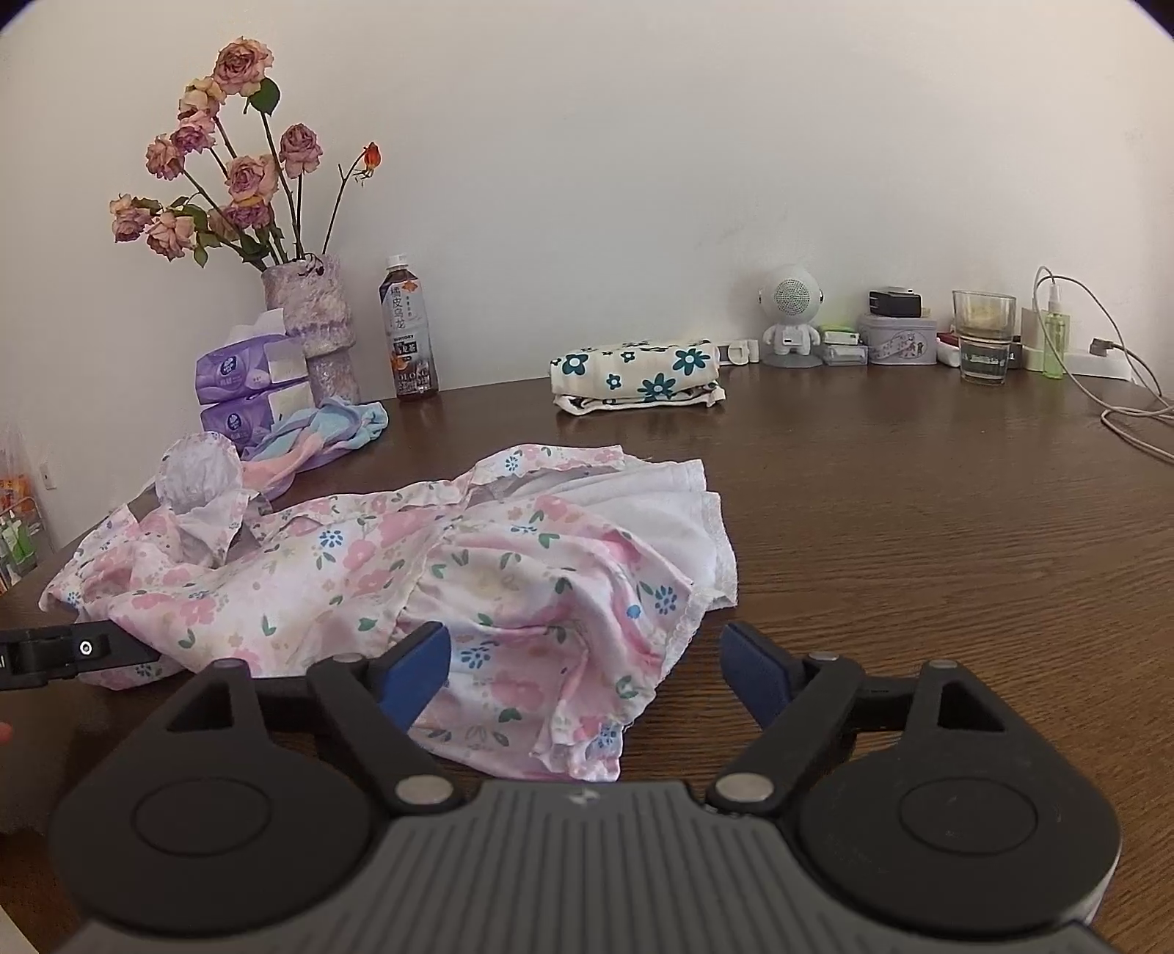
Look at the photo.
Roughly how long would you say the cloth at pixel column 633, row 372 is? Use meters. It's about 0.164 m long.
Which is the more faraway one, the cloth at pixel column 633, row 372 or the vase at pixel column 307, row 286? The vase is further.
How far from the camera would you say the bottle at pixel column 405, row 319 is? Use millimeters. About 704 mm.
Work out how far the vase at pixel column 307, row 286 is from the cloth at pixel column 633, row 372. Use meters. 0.489 m or so.
